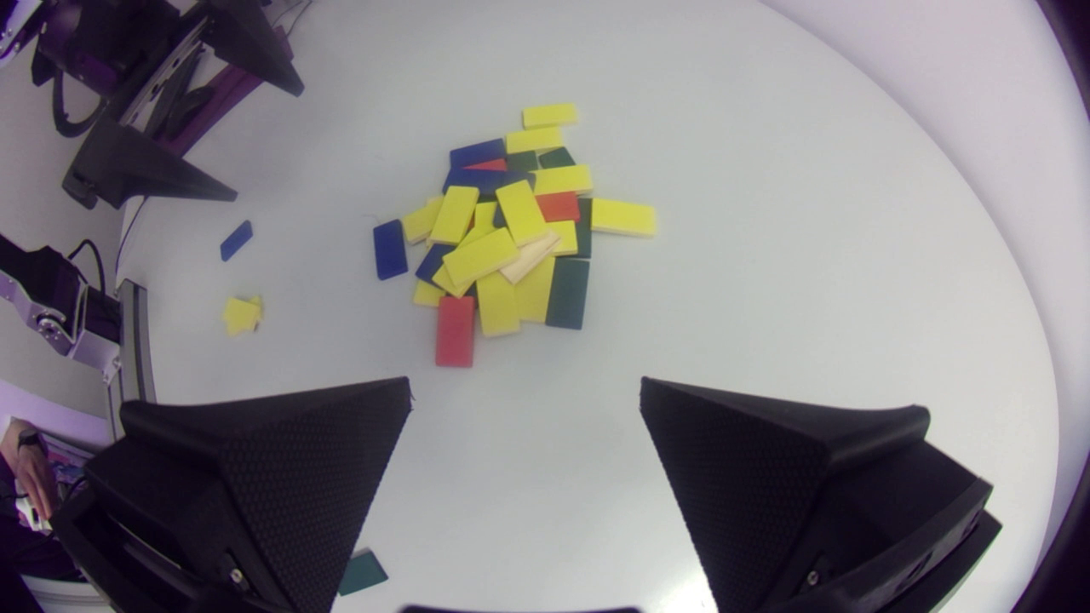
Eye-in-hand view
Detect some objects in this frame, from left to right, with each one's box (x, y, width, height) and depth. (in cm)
- blue block: [373, 220, 35, 60], 25.4 cm
- yellow block: [401, 197, 42, 47], 25.6 cm
- yellow block: [413, 279, 33, 28], 24.0 cm
- yellow block: [429, 186, 50, 59], 24.7 cm
- red block: [435, 296, 40, 72], 22.6 cm
- yellow block: [443, 228, 76, 58], 22.4 cm
- blue block: [450, 139, 56, 30], 27.9 cm
- yellow block: [477, 272, 43, 64], 22.3 cm
- yellow block: [496, 180, 52, 67], 23.0 cm
- yellow block: [506, 127, 57, 27], 27.6 cm
- yellow block: [514, 256, 41, 68], 23.1 cm
- yellow block: [523, 104, 55, 25], 28.5 cm
- yellow block: [532, 164, 61, 31], 25.1 cm
- red block: [536, 192, 44, 30], 24.5 cm
- dark green block: [539, 147, 37, 22], 26.8 cm
- dark green block: [545, 258, 44, 71], 23.2 cm
- yellow block: [547, 220, 31, 36], 23.8 cm
- yellow block: [591, 198, 66, 39], 23.9 cm

